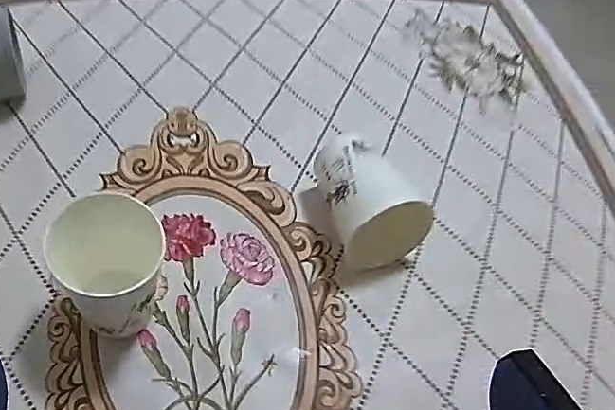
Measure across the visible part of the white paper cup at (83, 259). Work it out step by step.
True size ≈ 7.1 cm
Opposite edges: (43, 252), (158, 272)
Apparent size = √((158 - 43)² + (272 - 252)²) = 117 px
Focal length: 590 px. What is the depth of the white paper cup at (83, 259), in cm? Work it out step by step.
Distance = focal length · true size / apparent size = 590 · 7.1 / 117 = 35.8 cm
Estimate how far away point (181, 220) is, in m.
0.452
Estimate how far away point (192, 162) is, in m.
0.489
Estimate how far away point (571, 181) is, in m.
0.513
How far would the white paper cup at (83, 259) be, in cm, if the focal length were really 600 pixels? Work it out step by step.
Distance = focal length · true size / apparent size = 600 · 7.1 / 117 = 36.4 cm
